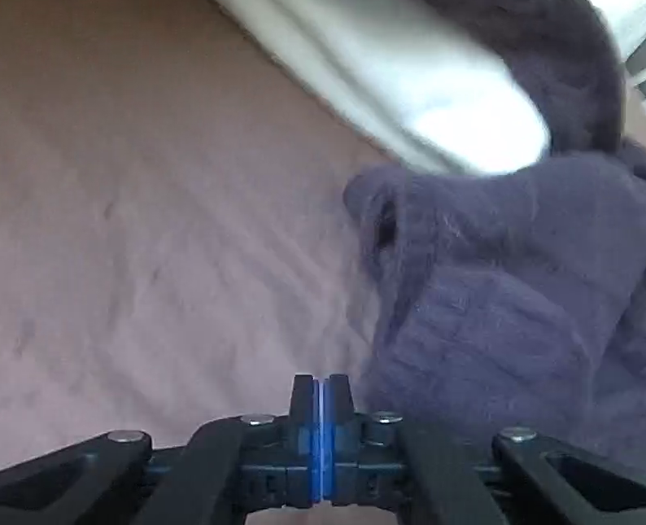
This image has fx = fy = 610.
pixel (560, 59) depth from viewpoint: 27.9 cm.
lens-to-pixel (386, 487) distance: 10.3 cm.
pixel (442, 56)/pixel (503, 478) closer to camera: Pixel (503, 478).
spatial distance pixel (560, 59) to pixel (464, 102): 5.9 cm.
